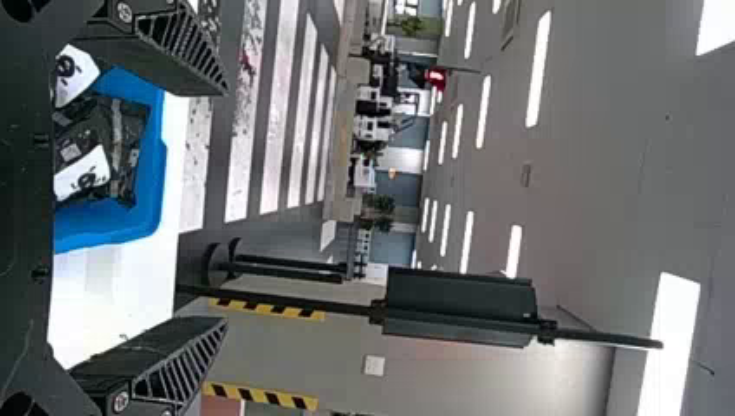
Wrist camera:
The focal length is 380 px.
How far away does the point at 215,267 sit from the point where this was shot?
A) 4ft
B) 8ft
B)
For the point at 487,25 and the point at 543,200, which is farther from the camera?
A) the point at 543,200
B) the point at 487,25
B)
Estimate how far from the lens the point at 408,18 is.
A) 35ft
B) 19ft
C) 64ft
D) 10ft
A)
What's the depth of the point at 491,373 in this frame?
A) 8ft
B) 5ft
A)
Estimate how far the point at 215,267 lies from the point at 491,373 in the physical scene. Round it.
6ft
